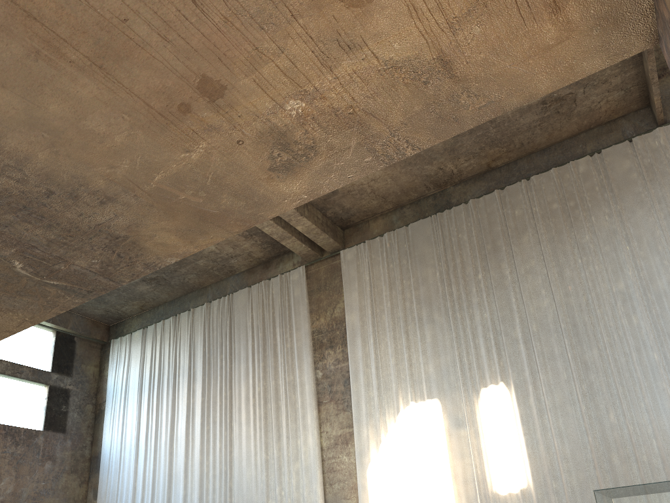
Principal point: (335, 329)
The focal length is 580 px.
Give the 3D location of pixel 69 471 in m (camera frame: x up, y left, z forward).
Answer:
(-4.16, 7.79, 16.88)

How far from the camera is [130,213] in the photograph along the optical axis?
4.34 meters

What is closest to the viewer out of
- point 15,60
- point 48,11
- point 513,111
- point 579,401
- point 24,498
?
point 48,11

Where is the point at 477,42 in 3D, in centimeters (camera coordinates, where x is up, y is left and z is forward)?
(156, -78, 313)

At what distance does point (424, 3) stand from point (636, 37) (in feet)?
4.07

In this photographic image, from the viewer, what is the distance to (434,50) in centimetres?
317

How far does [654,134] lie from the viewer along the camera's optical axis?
11027mm

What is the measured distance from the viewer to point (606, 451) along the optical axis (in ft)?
32.4

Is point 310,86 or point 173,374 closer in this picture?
point 310,86

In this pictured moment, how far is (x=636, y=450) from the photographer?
9573mm

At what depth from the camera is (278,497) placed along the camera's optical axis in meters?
13.1

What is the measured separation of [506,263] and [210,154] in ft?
30.1

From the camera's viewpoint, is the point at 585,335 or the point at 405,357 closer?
the point at 585,335

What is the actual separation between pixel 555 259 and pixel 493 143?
284 cm

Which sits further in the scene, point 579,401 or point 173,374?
point 173,374

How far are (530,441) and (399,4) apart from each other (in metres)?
9.10

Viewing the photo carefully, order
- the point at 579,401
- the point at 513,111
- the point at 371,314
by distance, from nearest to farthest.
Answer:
the point at 579,401 < the point at 513,111 < the point at 371,314

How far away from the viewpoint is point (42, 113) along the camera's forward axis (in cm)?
339

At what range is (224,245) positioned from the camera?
15086 mm

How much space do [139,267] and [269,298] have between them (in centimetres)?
1019

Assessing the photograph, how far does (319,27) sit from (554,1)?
1207mm

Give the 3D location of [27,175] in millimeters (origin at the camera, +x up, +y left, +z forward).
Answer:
(1036, 2067, 3870)

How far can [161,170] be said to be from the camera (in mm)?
3920
